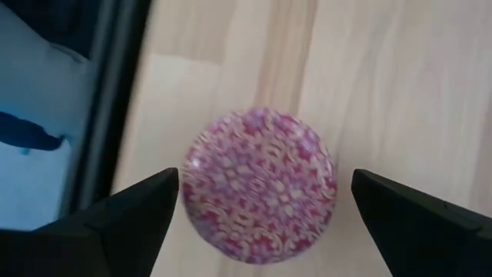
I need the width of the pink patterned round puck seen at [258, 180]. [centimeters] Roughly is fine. Around 6 cm, I'd say.
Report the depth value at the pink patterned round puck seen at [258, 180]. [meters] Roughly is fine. Roughly 0.09 m from the viewpoint.
